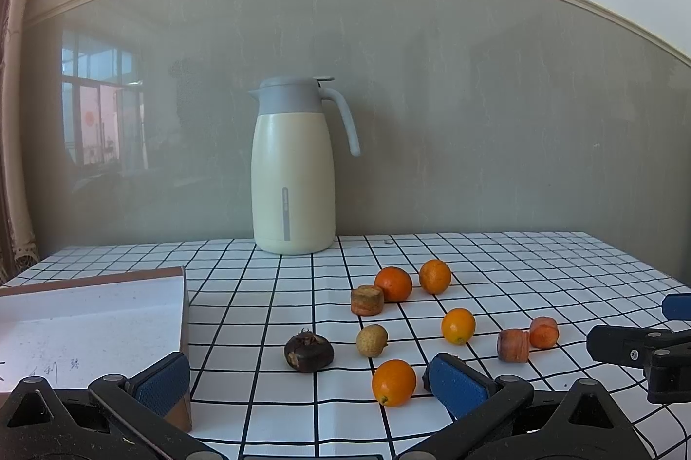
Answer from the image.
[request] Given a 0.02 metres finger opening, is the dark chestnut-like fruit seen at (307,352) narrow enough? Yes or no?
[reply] no
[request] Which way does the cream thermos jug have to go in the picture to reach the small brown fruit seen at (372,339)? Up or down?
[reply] down
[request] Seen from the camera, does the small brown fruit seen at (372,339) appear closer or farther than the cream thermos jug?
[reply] closer
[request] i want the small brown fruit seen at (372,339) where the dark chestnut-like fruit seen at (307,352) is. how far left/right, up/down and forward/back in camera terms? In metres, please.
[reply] left: 0.053 metres, down: 0.008 metres, back: 0.011 metres
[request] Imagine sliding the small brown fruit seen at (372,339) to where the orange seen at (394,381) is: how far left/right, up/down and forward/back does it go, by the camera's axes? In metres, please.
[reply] right: 0.006 metres, down: 0.018 metres, back: 0.059 metres
